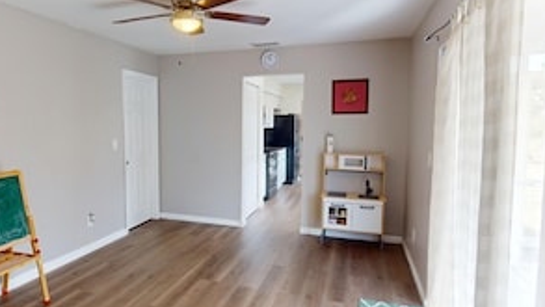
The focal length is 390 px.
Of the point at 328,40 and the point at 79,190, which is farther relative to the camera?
the point at 328,40

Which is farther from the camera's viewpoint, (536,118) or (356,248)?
(356,248)

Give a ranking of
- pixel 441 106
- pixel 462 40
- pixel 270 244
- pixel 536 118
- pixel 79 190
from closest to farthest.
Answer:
pixel 536 118 → pixel 462 40 → pixel 441 106 → pixel 79 190 → pixel 270 244

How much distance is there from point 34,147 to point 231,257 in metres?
2.19

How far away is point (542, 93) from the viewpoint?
1820 millimetres

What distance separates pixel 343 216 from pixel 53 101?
3292mm

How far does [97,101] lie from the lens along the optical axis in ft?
12.9

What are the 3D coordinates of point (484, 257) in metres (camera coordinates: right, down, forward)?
(0.77, 0.39, 1.61)

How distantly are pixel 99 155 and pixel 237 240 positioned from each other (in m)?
1.87

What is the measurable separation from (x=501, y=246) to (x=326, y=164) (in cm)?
309

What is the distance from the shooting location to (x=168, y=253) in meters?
3.97

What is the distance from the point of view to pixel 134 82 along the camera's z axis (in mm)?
4788

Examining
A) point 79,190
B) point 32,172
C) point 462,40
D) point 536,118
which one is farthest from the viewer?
point 79,190

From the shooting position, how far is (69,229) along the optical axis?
3.56 metres

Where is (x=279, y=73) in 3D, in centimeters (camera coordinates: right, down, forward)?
(1, -99, 484)

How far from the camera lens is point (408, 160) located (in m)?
4.61

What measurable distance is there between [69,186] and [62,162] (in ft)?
0.86

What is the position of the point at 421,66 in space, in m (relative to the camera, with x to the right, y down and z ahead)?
(1.32, -0.82, 3.91)

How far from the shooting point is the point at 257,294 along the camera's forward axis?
318 cm

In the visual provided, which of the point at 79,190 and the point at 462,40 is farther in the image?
the point at 79,190

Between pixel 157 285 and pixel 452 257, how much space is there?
2260 millimetres

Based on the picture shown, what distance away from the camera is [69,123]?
11.6ft

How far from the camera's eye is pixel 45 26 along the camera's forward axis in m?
3.20
